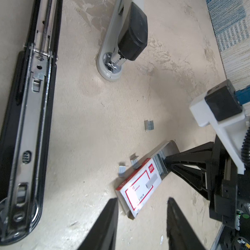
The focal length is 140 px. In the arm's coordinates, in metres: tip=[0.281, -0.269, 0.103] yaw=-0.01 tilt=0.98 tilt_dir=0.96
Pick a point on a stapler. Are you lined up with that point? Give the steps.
Stapler: at (28, 124)
Going straight down, the gripper lands at: (88, 192)
Error right in the image ≈ -0.065 m
Error up in the image ≈ 0.055 m
Image right, in the arm's axes = (cos(yaw), sin(yaw)) = (cos(-0.01), sin(-0.01)) = (1.000, -0.010)
Image up, in the arm's axes = (-sin(yaw), cos(yaw)) = (0.010, 1.000)
Move = error right · image right + error up · image up = -0.065 · (1.000, -0.010) + 0.055 · (0.010, 1.000) = (-0.064, 0.056) m
New position = tip + move = (0.281, -0.269) + (-0.064, 0.056) = (0.217, -0.213) m
Length of the move = √((-0.064)² + 0.056²) = 0.085 m
Lined up (within 0.02 m)? 0.085 ≥ 0.02, so no
